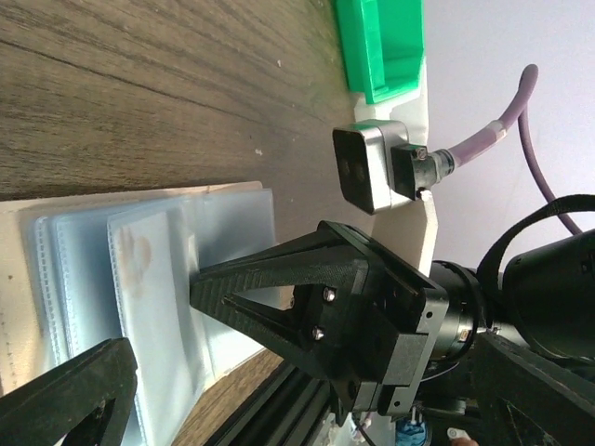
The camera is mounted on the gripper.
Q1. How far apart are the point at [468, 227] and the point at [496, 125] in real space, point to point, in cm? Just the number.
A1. 56.8

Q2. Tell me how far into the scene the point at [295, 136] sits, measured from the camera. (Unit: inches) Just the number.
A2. 11.8

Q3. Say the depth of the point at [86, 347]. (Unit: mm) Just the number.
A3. 120

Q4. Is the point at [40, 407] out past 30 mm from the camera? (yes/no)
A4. yes

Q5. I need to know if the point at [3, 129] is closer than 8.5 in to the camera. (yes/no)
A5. yes

